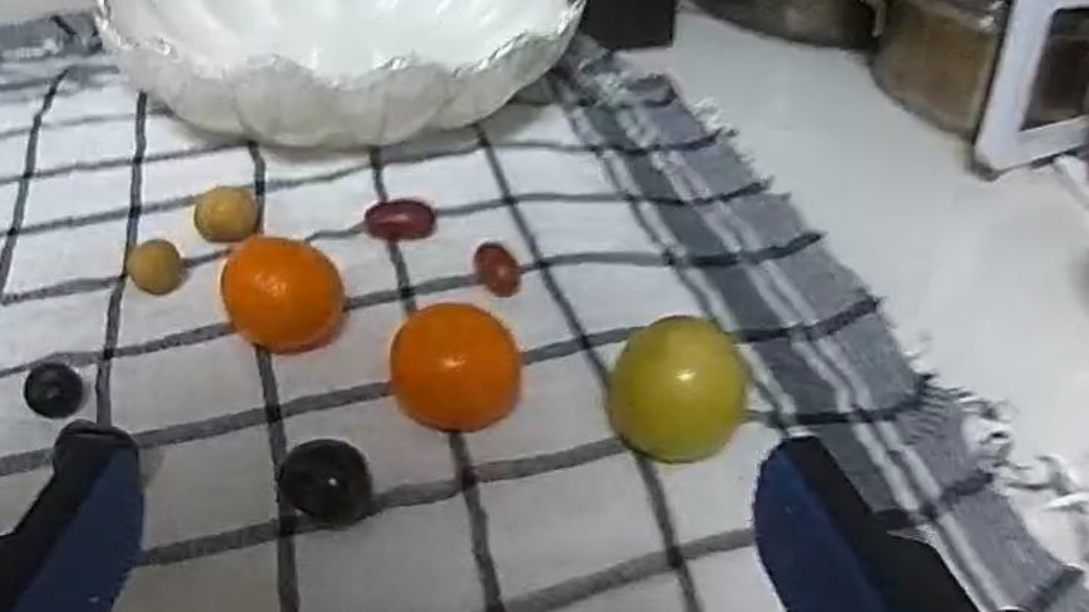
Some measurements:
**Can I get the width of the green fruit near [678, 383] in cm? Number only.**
4.7

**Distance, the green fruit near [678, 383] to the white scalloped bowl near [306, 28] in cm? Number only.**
40.0

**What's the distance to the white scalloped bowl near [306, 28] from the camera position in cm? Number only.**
60.6

